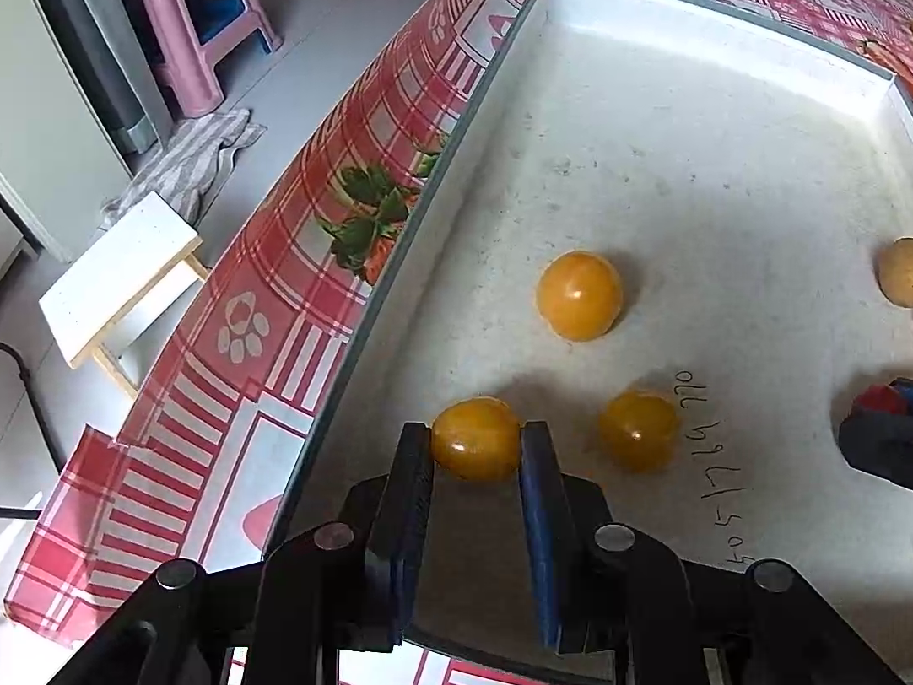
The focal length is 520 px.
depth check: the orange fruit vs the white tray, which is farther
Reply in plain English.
It would be the white tray.
